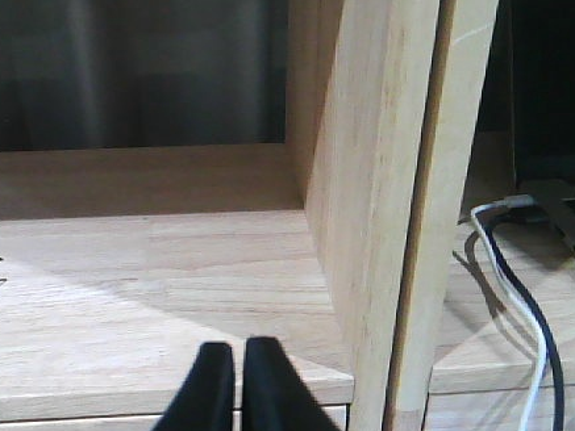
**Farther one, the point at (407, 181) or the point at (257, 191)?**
the point at (257, 191)

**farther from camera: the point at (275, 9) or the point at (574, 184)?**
the point at (275, 9)

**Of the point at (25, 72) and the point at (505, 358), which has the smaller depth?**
the point at (505, 358)

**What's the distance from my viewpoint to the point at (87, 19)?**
roughly 594 mm

